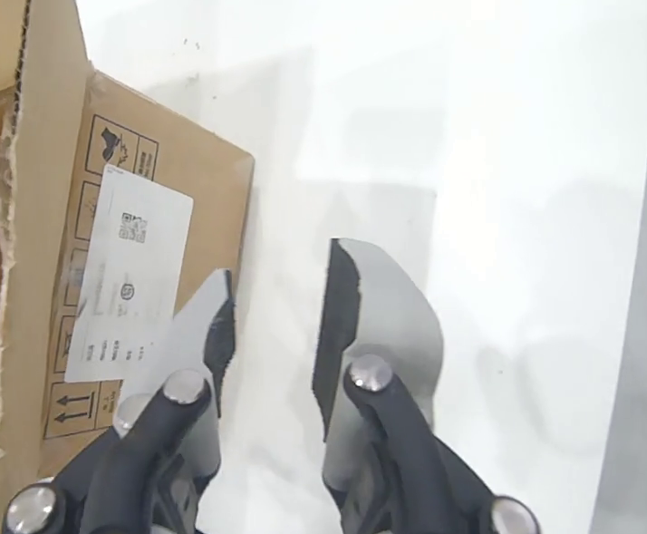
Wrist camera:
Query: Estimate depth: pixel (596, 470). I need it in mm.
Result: 233 millimeters
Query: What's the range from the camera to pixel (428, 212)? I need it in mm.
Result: 293 millimeters
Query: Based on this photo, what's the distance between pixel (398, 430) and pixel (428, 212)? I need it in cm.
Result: 23.1 centimeters
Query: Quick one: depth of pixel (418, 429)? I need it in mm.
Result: 79 millimeters
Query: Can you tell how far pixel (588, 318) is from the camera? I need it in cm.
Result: 24.3 centimeters
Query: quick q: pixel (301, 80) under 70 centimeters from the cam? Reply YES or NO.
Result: YES
